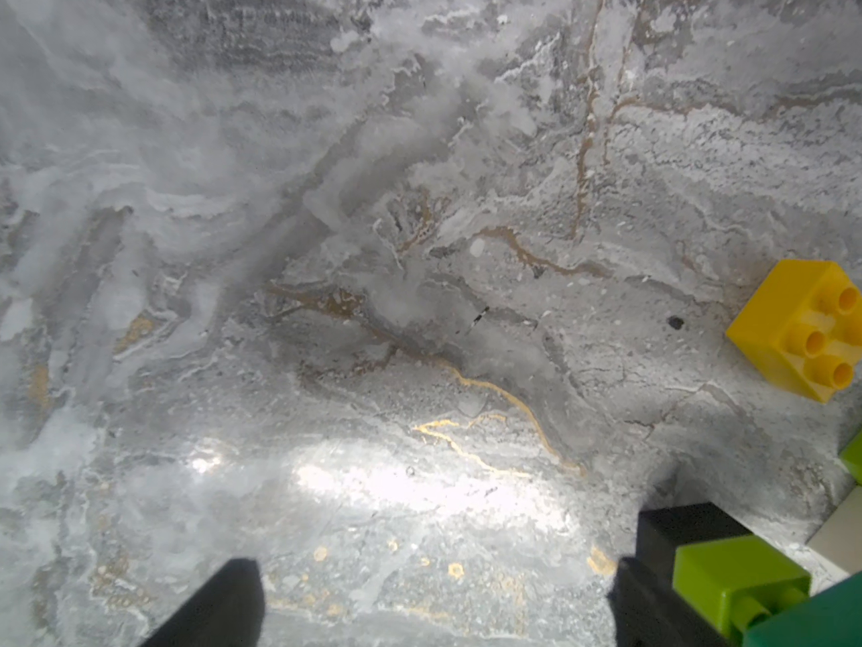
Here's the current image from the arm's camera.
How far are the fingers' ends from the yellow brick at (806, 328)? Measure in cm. 13.3 centimetres
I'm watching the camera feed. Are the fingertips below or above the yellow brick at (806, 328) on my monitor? below
